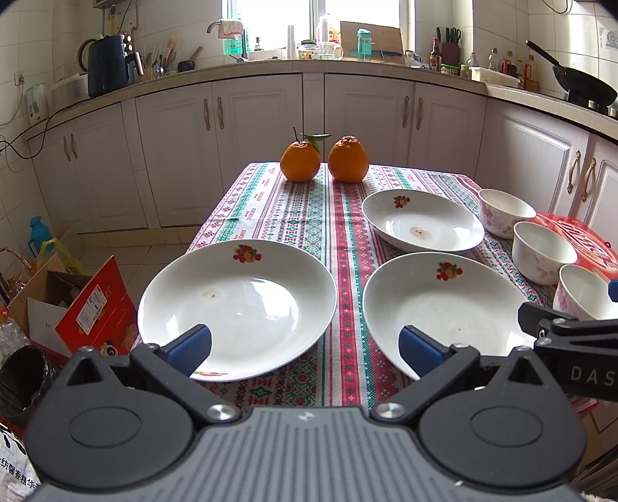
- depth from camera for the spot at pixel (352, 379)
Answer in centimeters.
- 20.8 centimeters.
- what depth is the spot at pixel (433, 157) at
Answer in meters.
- 1.144 meters.
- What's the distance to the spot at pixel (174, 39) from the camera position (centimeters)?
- 112.0 centimeters.
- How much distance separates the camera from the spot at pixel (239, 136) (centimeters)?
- 109.6 centimeters.
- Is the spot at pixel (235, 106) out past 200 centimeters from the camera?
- No.
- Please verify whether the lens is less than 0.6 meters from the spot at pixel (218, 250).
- Yes.
